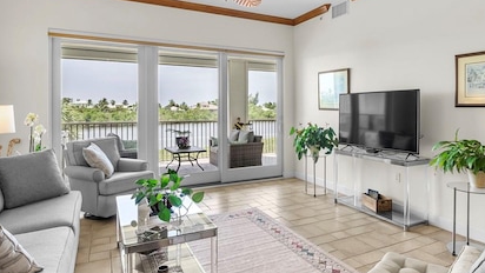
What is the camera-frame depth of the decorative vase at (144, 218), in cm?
234.4
